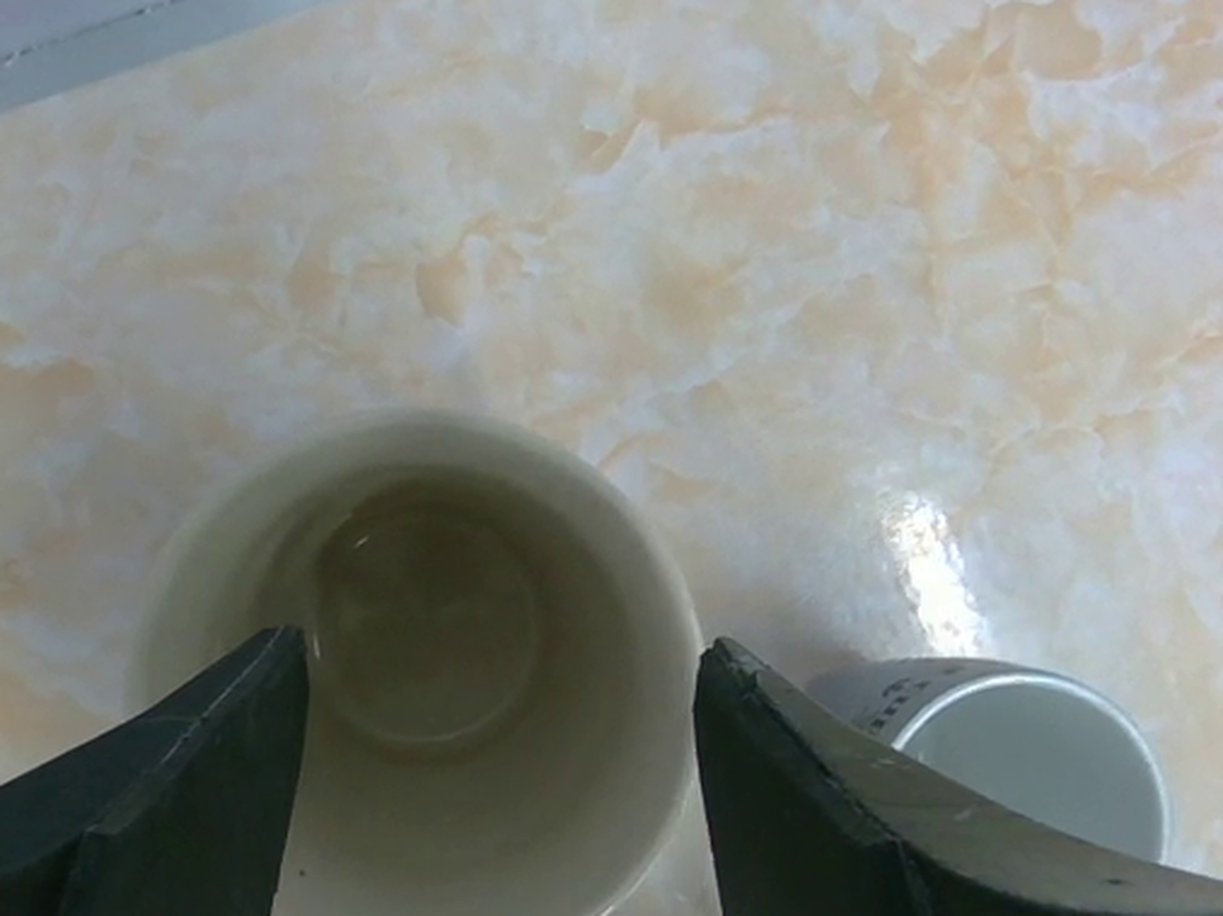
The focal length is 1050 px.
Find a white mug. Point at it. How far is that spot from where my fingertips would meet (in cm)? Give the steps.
Where the fingertips would meet: at (490, 665), depth ≈ 14.9 cm
White mug: at (419, 535), depth ≈ 29.9 cm
Forward = object depth − fingertip depth = 29.9 − 14.9 = 15.0 cm
Right of the fingertips ≈ -2.0 cm
Down from the fingertips ≈ -1.8 cm
Distance = √(forward² + right² + down²) = √(15.0² + (-2.0)² + (-1.8)²) = 15.2 cm
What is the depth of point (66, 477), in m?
0.30
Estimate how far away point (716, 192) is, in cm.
30.9
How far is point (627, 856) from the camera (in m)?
0.17
